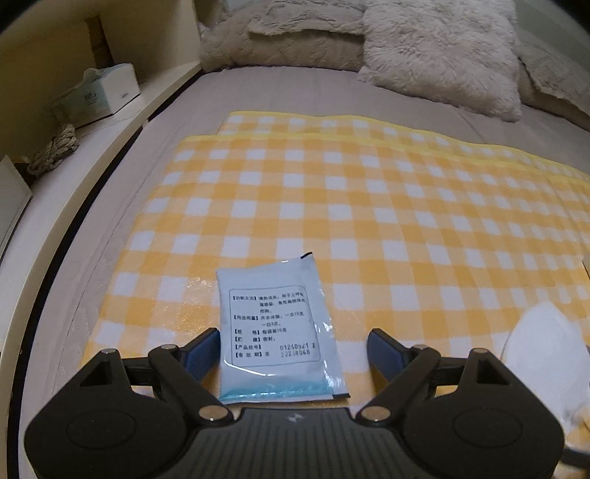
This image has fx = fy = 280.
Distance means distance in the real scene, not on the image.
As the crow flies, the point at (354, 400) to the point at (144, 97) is 53 centimeters.
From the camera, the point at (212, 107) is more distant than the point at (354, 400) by 22 centimeters.
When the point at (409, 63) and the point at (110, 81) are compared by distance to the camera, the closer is the point at (110, 81).
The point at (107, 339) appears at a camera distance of 15 centimeters.
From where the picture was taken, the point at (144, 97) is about 36 centimeters away.
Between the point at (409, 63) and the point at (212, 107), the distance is 37 centimeters.
